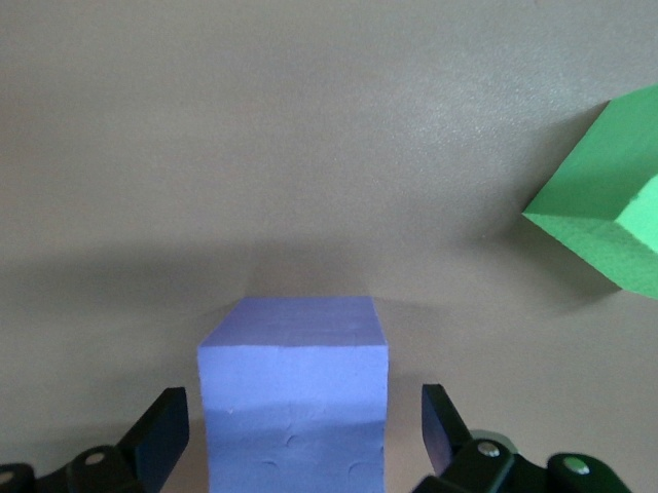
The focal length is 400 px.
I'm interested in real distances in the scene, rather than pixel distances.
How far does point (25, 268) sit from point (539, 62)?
0.248 metres

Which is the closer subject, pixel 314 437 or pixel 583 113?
pixel 314 437

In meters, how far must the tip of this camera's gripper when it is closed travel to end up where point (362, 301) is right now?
0.045

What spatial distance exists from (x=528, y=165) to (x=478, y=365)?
0.307ft

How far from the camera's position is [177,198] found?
178mm

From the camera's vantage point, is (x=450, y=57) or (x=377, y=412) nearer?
(x=377, y=412)

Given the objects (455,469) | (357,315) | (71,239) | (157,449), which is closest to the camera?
(455,469)

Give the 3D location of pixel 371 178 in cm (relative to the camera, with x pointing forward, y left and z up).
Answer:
(17.5, -1.8, 3.1)

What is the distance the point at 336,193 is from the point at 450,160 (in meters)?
0.052

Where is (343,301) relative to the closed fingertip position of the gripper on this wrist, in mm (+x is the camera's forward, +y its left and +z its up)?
(12, -16, 36)

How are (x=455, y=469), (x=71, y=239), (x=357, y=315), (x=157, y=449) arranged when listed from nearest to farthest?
(x=455, y=469), (x=157, y=449), (x=357, y=315), (x=71, y=239)

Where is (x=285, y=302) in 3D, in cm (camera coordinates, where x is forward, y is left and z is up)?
(17.5, 2.0, -2.4)

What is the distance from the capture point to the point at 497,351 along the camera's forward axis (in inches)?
7.28

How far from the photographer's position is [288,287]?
182 mm

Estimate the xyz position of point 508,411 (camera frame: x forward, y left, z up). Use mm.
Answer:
(189, -85, -78)

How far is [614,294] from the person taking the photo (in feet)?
0.592

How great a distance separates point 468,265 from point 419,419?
78 mm

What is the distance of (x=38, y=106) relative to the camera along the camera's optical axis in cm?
17.4

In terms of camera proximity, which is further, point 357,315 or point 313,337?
point 357,315

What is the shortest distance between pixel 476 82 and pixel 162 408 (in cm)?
17.5

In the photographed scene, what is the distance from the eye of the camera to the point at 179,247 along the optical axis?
0.181m

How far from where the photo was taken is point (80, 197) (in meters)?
0.179

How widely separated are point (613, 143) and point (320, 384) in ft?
0.449

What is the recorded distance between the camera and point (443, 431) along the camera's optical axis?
11.7cm

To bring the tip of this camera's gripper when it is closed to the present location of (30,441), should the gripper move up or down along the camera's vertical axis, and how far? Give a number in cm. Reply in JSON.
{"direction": "down", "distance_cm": 3.5}

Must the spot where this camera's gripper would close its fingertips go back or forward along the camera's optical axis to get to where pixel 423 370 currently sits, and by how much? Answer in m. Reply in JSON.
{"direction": "forward", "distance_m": 0.023}

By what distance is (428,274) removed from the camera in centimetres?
18.0
